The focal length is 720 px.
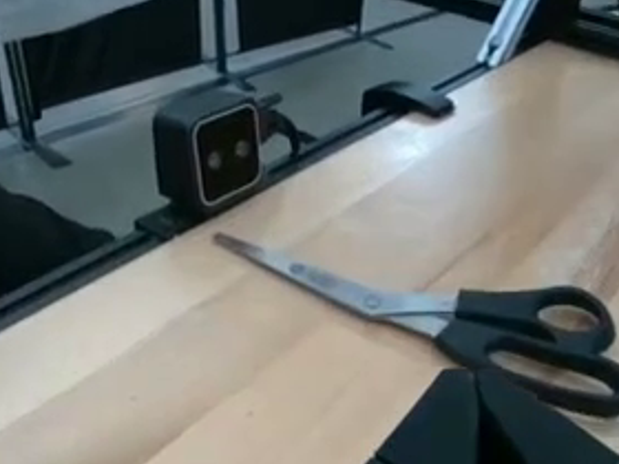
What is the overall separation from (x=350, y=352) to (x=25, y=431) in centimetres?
11.4

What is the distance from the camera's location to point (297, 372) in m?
0.27

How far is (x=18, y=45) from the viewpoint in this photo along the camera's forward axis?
1.98 m

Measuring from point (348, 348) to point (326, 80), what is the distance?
7.233 ft

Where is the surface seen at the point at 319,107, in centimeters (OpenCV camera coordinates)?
(3.6, -37.6, 222.2)

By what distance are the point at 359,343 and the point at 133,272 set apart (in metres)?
0.10

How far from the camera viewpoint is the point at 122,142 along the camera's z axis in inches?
81.13

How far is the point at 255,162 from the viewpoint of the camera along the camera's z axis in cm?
36.5

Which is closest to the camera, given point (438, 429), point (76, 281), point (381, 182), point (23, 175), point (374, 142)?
point (438, 429)

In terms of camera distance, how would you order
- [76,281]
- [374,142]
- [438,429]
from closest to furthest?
1. [438,429]
2. [76,281]
3. [374,142]

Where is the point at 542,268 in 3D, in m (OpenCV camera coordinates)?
(0.111, 0.017, 0.331)

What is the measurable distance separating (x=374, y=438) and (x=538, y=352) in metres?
0.08

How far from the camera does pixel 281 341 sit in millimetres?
281

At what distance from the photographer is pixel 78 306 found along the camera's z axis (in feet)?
0.97

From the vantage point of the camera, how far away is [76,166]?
6.336 ft

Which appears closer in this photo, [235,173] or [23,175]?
[235,173]

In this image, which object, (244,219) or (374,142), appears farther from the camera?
(374,142)

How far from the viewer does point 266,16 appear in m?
2.52

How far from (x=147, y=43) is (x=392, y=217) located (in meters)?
2.02

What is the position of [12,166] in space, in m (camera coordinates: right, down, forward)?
(-0.739, -0.160, 1.920)

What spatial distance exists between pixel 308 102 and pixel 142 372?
203.5 centimetres

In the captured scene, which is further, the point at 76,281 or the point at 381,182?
the point at 381,182

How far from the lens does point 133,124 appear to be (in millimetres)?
2157
